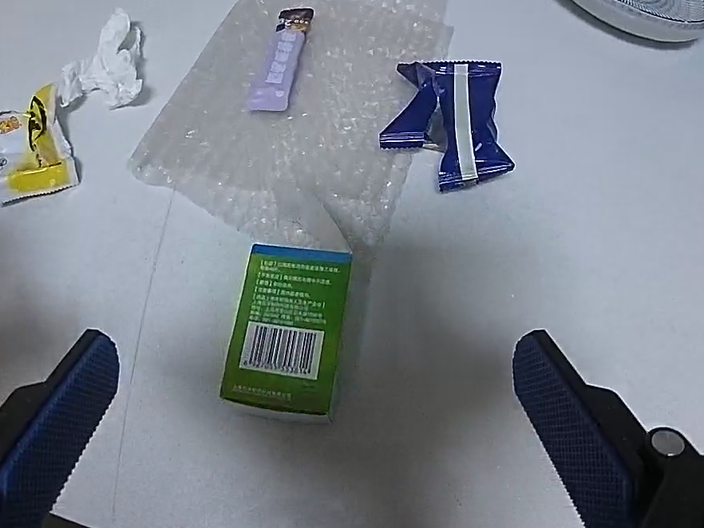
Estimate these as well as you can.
With x growing to the right, is centre_x minus the plate at pixel (651,21)'s x less than zero? -> yes
Mirror the photo across its vertical centre line. From the blue wrapper, which way is the small purple packet at pixel (282,61) now, right or left? -> right
If the small purple packet at pixel (282,61) is nudged a bit to the left in the camera view, does the horizontal gap between it and the blue wrapper shrink? -> no
Which image half, right or left, should the arm drop a lid in so it is on the other side from the crumpled white tissue? -> right
